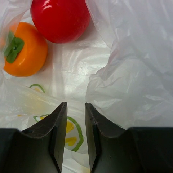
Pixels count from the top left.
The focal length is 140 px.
### What's the fingertip-to-target distance if the target is the red fruit at (59,18) (inches)? Roughly is fine. Return JSON.
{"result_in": 4}

